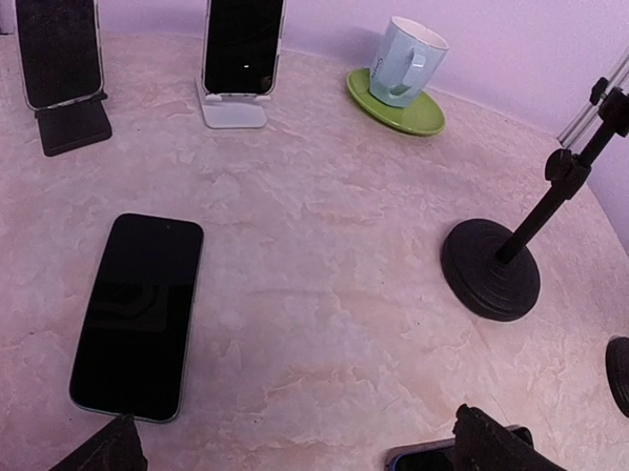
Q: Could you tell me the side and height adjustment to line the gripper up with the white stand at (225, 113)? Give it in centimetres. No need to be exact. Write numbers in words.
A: seven centimetres left / six centimetres up
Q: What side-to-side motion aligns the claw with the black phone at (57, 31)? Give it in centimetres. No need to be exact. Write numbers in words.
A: twenty centimetres left
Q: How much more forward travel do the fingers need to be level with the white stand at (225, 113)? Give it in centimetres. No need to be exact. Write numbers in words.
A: thirty-three centimetres
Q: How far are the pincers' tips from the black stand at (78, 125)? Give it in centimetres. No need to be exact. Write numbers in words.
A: thirty-four centimetres
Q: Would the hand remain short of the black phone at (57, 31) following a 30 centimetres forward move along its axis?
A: no
